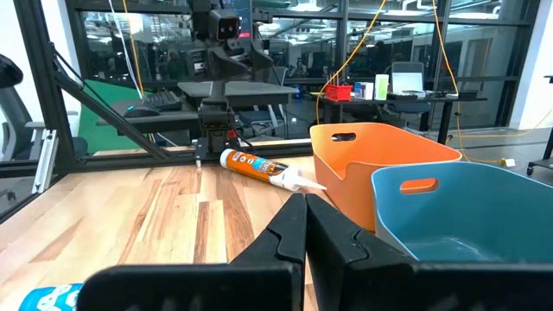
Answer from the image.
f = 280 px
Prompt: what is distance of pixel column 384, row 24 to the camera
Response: Looks like 370.4 cm.

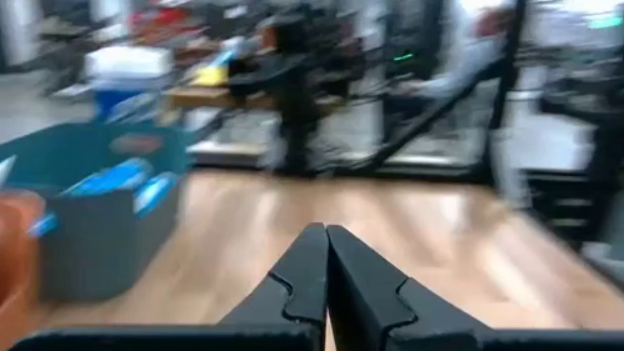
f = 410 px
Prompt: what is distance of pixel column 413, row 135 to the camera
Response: Looks like 74.5 cm.

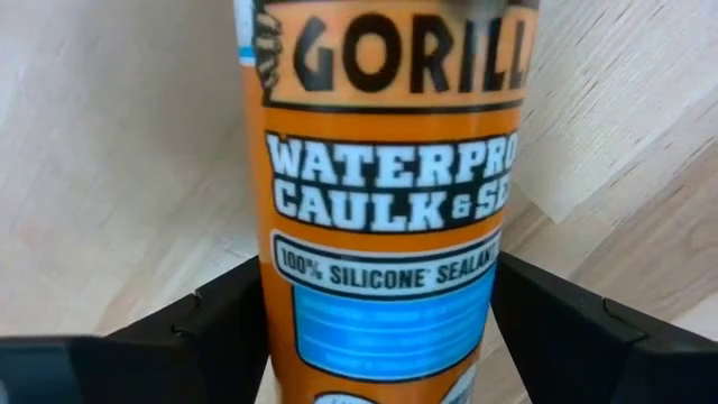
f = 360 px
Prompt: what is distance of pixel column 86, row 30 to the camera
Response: Looks like 6.8 cm.

